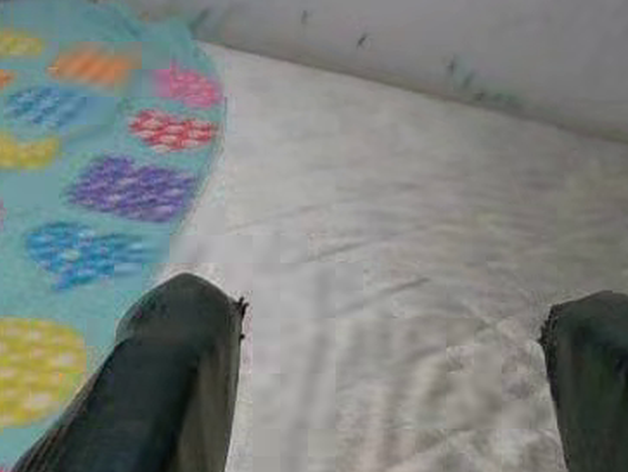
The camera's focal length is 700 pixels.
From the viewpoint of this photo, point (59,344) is six hundred fifty-one millimetres away.
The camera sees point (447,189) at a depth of one thousand ninety-three millimetres.
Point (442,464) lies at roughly six hundred fourteen millimetres from the camera.
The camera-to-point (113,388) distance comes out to sixty-seven millimetres.
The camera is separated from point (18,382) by six hundred four millimetres.
